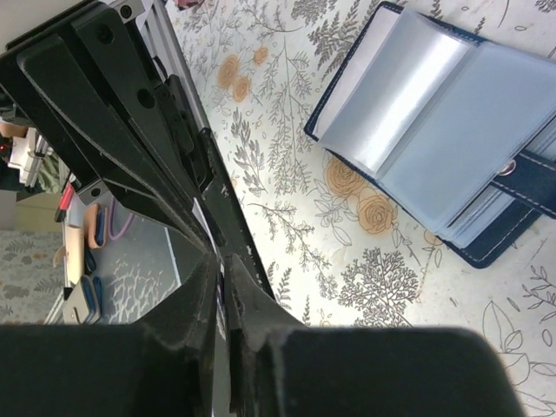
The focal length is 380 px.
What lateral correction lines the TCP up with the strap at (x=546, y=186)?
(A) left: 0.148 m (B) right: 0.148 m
(B) right: 0.148 m
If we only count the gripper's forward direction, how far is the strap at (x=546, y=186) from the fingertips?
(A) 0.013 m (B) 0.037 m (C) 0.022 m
(B) 0.037 m
